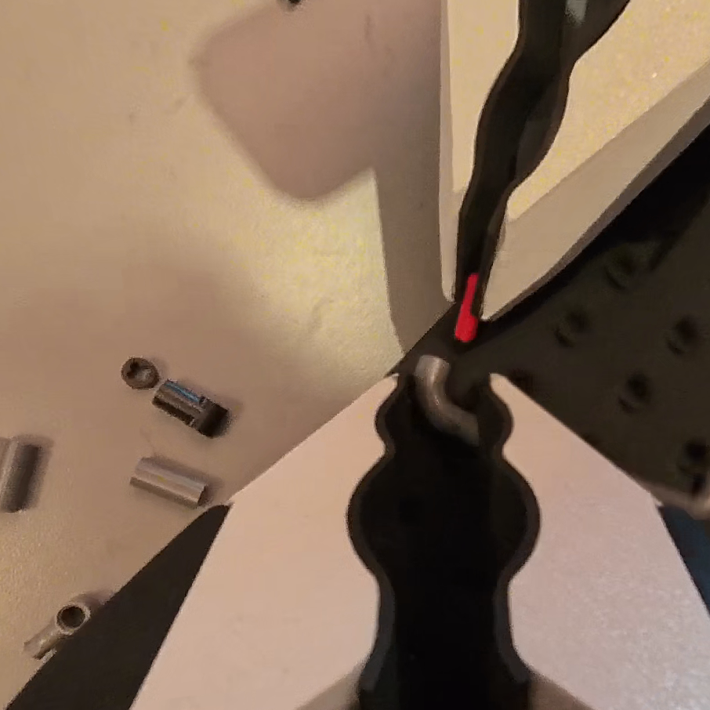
Say the depth of the grey bent metal pin @ (441, 396).
6in
What's the range from the camera to the spot at pixel (207, 653)?
3in
How far away from the viewer does the bench @ (38, 201) sit?
7in
What's the spatial distance between the grey bent metal pin @ (441, 396) and the bench @ (38, 201)?
4in
